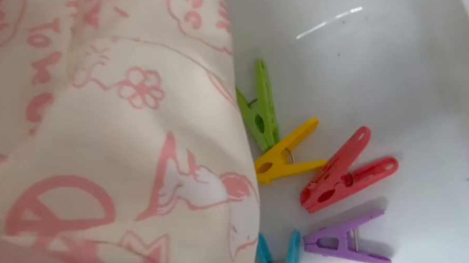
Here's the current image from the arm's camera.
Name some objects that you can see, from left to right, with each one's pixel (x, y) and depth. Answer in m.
green clothespin: [261, 121]; 0.227 m
yellow clothespin: [273, 165]; 0.219 m

